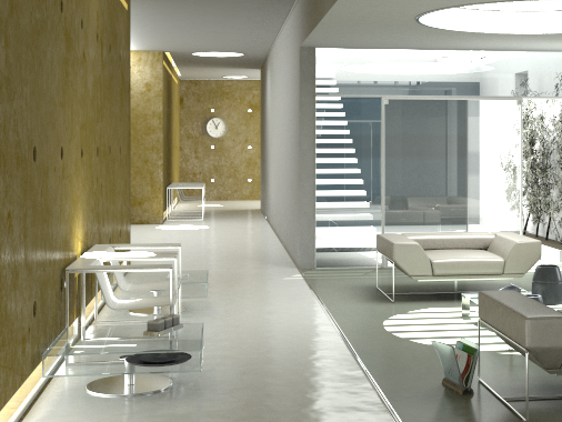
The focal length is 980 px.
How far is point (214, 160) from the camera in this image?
26984 mm

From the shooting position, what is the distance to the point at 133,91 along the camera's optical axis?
18882mm

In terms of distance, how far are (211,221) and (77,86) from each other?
40.0 feet

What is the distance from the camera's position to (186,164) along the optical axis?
1061 inches

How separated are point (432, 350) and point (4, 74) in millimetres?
3723

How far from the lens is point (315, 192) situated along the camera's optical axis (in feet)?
39.5

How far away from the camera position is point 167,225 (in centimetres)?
1869

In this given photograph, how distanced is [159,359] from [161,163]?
12995 mm

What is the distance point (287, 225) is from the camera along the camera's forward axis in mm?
14271

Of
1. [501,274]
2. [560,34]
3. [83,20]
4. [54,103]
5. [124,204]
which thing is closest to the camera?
[54,103]

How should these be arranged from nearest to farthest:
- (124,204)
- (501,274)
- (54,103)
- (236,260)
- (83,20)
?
(54,103)
(83,20)
(501,274)
(124,204)
(236,260)

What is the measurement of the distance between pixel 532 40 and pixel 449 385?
5.96 meters

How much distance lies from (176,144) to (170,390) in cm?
1890

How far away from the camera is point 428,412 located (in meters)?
5.57

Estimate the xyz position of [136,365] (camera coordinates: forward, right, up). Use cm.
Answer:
(608, -86, -92)

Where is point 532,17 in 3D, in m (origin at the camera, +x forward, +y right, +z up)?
(10.16, 2.66, 2.05)

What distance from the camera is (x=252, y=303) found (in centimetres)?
949

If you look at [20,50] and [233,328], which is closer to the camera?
[20,50]

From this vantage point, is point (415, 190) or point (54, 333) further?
point (415, 190)

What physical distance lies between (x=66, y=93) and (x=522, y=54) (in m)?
6.89

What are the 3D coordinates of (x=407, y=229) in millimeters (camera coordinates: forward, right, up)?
(12101, 1554, -227)

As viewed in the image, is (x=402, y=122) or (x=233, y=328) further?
(x=402, y=122)

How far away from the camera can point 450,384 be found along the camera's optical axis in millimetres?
6111
